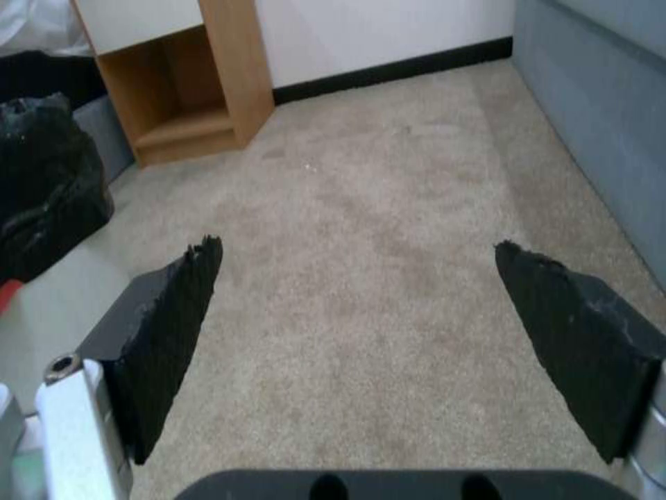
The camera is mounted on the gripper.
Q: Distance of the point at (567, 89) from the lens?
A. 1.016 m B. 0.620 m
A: B
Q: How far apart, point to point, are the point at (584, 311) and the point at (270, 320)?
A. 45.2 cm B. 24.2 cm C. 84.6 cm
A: A
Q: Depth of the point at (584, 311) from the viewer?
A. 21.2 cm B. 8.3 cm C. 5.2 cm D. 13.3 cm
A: B
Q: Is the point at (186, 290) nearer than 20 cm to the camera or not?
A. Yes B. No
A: A
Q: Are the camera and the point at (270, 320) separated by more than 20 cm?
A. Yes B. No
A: A
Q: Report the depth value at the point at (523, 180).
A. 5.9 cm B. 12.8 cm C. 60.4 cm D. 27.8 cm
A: C
